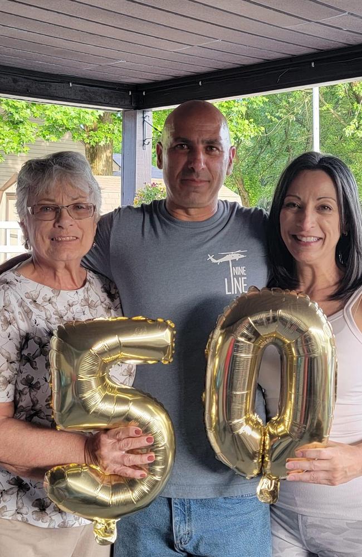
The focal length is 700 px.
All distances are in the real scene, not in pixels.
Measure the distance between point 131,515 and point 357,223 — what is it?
96cm

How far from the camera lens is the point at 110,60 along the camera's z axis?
477 cm

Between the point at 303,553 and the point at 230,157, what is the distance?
114 cm

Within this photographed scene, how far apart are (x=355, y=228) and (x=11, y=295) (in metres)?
0.90

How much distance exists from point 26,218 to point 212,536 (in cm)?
97

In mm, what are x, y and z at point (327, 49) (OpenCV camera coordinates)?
(902, -1408, 4281)

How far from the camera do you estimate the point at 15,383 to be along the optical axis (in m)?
1.68

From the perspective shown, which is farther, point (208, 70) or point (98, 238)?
point (208, 70)

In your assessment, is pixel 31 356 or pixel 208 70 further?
pixel 208 70

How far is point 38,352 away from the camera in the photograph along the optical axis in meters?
1.69

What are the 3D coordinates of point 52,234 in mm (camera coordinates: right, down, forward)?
(-321, -110, 1734)

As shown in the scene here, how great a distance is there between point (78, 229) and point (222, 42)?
9.34ft

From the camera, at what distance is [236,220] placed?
2039mm

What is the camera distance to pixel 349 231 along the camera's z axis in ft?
6.13

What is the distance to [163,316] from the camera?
187cm

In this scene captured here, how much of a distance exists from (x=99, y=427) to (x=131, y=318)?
27 centimetres

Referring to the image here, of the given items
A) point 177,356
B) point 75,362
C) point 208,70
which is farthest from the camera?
point 208,70

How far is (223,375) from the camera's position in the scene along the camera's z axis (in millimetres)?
1670

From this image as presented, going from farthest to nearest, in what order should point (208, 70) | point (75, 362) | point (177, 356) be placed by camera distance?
point (208, 70) > point (177, 356) > point (75, 362)

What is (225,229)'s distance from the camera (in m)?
1.99

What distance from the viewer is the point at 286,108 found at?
13211 mm

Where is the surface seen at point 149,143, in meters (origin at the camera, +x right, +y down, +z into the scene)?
(-0.28, -1.19, 6.14)

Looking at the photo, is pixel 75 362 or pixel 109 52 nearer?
pixel 75 362
